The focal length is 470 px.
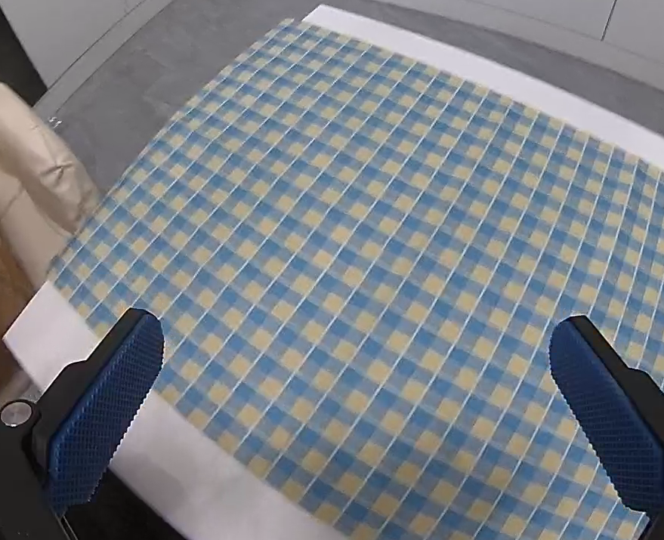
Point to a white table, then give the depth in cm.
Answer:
(231,500), 30.5 cm

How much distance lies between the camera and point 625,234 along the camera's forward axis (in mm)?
358

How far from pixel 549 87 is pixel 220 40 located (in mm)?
1064

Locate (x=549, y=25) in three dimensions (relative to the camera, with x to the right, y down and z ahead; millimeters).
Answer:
(584, -632, 1015)

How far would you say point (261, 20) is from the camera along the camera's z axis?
122.8 cm

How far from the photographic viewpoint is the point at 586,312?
33.5 centimetres

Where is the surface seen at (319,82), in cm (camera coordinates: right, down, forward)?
(-1.4, -19.8, 46.6)

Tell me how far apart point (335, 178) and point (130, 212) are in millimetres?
200

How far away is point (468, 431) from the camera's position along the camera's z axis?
1.019ft

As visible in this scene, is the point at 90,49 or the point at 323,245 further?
the point at 90,49

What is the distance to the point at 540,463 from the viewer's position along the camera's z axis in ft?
0.96

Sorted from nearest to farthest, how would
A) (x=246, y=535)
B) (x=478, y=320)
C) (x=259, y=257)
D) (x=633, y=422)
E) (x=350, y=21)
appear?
(x=633, y=422) < (x=246, y=535) < (x=478, y=320) < (x=259, y=257) < (x=350, y=21)

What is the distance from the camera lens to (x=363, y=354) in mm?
344

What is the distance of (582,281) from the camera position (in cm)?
34.6

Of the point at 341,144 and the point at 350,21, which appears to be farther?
the point at 350,21

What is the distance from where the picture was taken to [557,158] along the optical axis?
1.307 feet

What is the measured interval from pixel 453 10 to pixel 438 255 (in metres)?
1.07

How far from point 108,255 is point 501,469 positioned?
0.37 m
